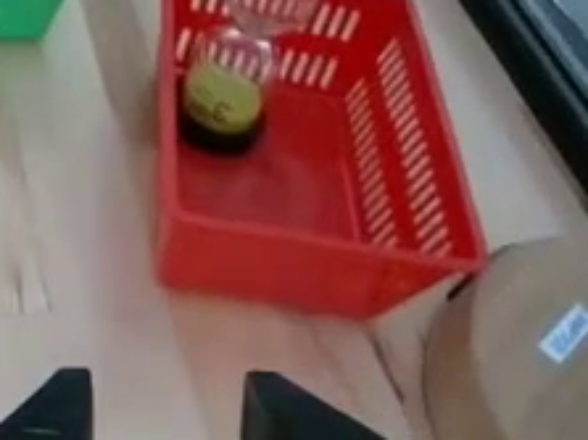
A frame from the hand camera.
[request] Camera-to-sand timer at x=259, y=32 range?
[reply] The depth is 13.7 inches.
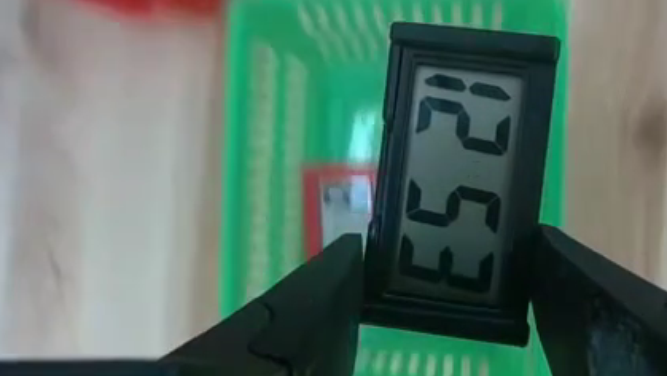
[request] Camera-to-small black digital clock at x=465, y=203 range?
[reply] The depth is 4.1 inches.
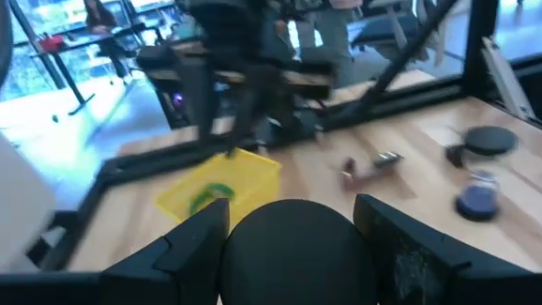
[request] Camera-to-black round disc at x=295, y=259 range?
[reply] The depth is 3.3 inches.
